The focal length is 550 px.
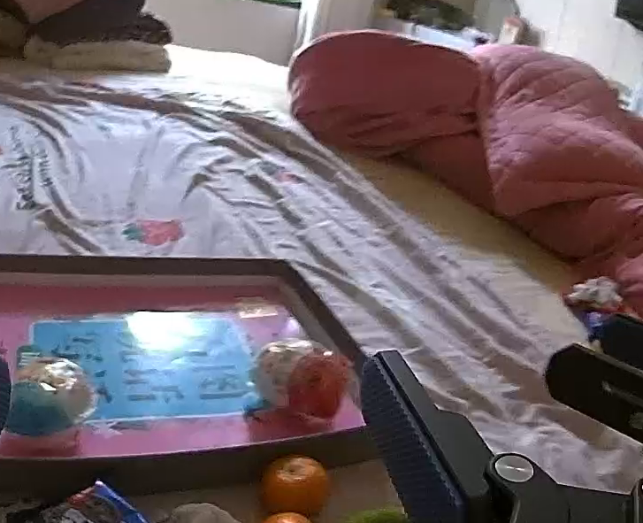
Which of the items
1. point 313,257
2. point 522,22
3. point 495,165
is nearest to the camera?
point 313,257

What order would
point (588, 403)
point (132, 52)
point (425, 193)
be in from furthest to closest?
point (132, 52) → point (425, 193) → point (588, 403)

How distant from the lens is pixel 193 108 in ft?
3.134

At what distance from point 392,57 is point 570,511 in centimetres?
104.8

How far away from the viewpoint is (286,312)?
501 millimetres

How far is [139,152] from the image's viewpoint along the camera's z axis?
742 mm

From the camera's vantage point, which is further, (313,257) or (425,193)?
(425,193)

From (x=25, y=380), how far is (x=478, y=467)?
267 mm

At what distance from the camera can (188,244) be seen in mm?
578

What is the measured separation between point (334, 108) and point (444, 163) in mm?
238

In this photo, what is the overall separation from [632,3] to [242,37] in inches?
86.21

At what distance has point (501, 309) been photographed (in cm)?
61.9

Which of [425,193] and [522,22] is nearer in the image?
[425,193]

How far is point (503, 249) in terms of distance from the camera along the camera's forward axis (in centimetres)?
81.8

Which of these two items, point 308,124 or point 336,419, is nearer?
point 336,419

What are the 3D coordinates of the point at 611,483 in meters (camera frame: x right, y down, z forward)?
(0.255, 0.186, 0.389)

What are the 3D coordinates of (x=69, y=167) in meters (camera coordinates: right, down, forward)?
(-0.321, -0.119, 0.640)

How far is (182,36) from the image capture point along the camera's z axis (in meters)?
2.827

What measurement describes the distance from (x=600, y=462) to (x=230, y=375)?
12.91 inches

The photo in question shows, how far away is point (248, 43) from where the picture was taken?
3029 millimetres

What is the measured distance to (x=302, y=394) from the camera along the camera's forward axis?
1.174 ft

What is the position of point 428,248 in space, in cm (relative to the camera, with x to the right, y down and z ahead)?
(13.7, -1.5, 68.8)

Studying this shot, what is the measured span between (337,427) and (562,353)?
23.9cm
